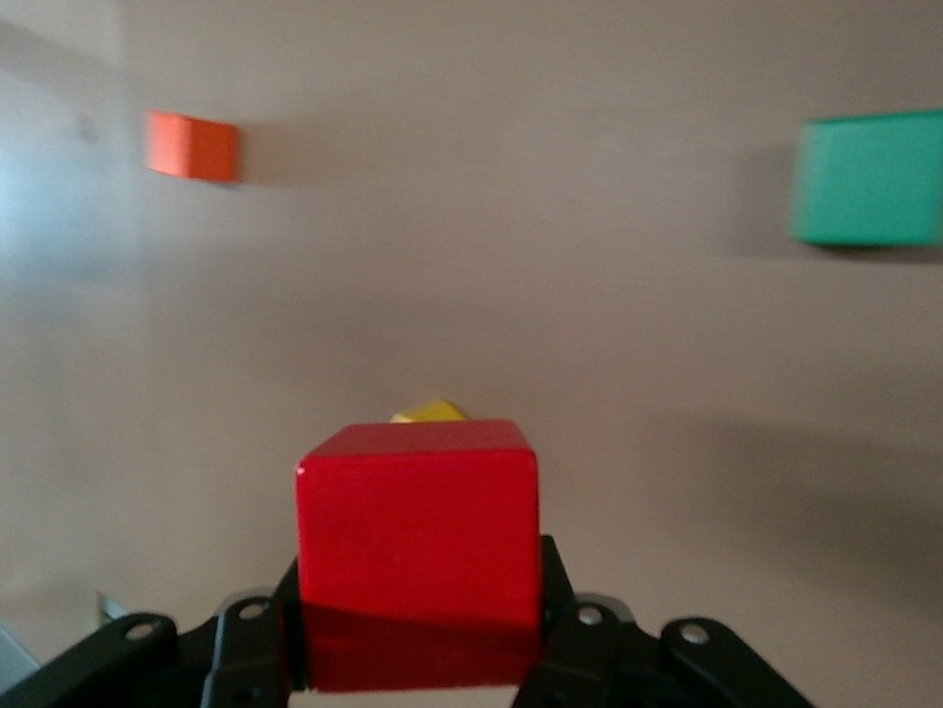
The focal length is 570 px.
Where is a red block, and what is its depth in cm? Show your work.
Location: (420, 534)
Edges: (300, 560), (538, 550)
Apparent size = √((538 - 300)² + (560 - 550)²) = 238 px
Actual size ≈ 4.8 cm
Distance = focal length · actual size / apparent size = 570 · 4.8 / 238 = 11.5 cm
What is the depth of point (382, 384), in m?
0.435
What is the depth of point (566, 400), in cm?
35.4
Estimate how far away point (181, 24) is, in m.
0.503
